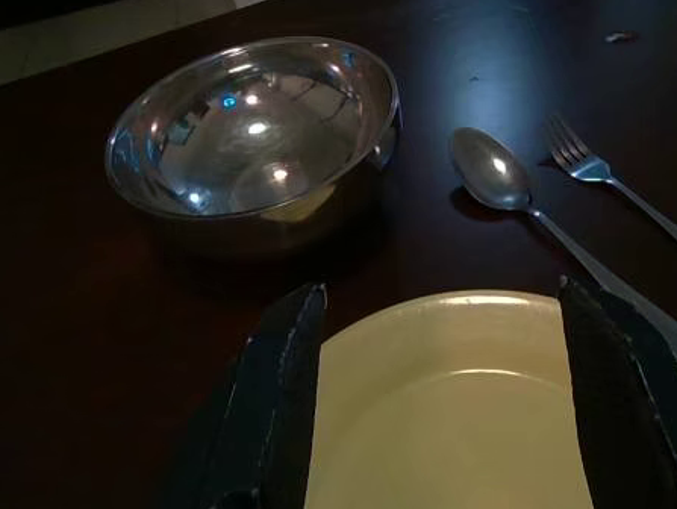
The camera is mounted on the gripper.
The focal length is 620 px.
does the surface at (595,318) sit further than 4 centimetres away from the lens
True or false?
true
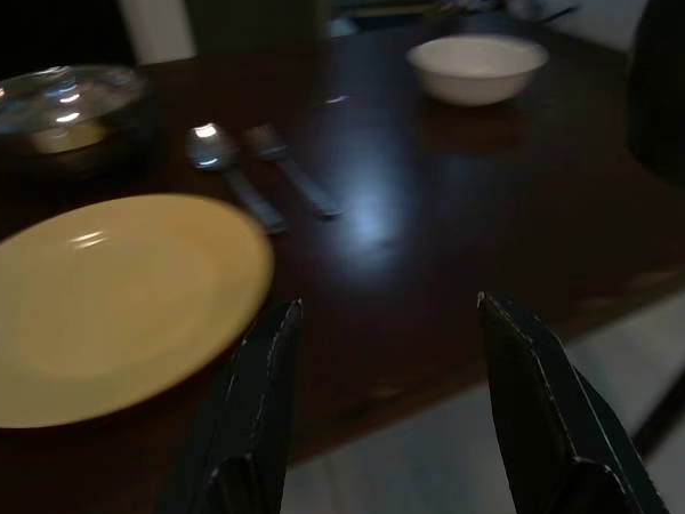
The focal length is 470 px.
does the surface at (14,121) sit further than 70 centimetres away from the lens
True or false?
false
